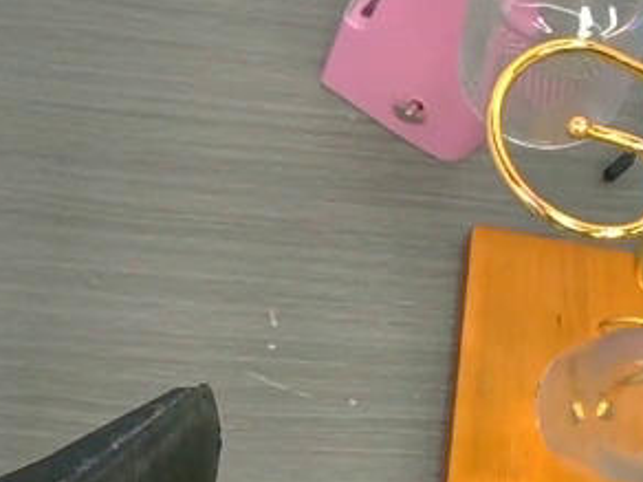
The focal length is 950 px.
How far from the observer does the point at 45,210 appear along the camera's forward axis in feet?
1.897

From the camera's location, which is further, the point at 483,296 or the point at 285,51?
the point at 285,51

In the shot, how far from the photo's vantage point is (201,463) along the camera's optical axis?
0.146 metres

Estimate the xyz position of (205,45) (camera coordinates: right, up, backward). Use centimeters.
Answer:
(-6.9, 12.3, -63.4)

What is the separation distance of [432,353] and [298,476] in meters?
0.105

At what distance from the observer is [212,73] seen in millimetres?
626

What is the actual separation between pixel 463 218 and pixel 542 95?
0.268m

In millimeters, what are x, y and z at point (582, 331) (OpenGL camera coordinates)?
(155, -53, -547)

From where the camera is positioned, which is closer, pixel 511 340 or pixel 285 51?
pixel 511 340

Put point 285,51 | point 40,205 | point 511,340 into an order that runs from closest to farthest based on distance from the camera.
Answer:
point 511,340, point 40,205, point 285,51

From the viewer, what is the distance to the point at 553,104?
0.332 meters

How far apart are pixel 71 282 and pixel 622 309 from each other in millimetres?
317

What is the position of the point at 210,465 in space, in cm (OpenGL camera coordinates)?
(-1.7, -3.6, -15.4)

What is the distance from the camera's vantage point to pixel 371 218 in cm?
59.0

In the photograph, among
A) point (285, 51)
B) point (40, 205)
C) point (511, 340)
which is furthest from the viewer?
point (285, 51)

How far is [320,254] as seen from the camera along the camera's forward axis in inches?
22.76

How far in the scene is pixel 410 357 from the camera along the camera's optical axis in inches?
21.80

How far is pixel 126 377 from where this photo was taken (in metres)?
0.540

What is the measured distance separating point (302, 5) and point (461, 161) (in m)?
0.151

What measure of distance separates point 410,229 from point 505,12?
0.935 ft

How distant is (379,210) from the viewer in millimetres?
593

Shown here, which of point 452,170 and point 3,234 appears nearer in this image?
point 3,234

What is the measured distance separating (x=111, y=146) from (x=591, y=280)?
298 mm
